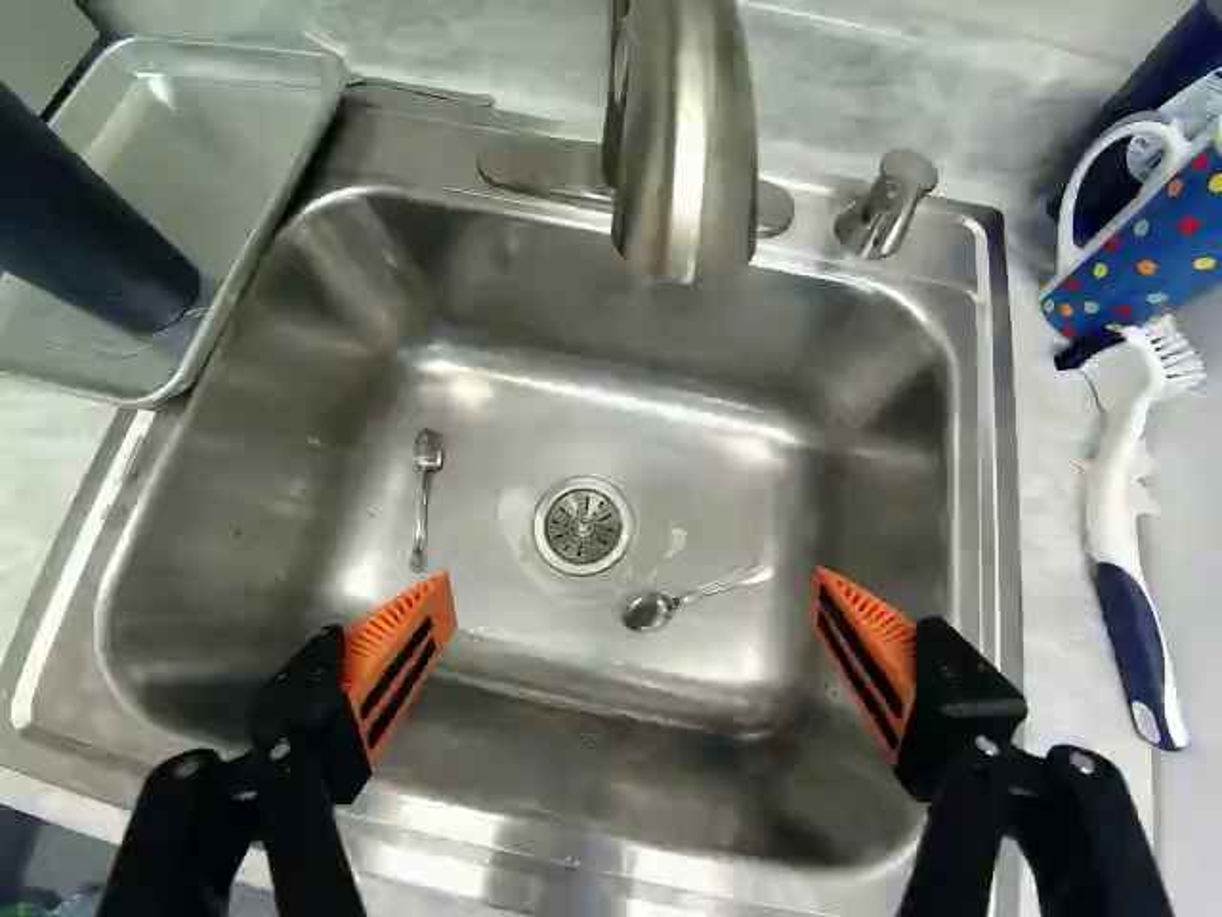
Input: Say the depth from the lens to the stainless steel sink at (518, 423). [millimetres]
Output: I'd say 534 mm.
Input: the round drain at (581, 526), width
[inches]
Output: It's about 4.4 in across.
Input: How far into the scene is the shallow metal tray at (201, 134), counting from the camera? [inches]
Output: It's 15.0 in away.
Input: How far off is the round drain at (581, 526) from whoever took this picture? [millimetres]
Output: Somewhere near 514 mm.
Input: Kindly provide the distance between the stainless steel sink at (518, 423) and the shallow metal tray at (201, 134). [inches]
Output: About 14.5 in apart.
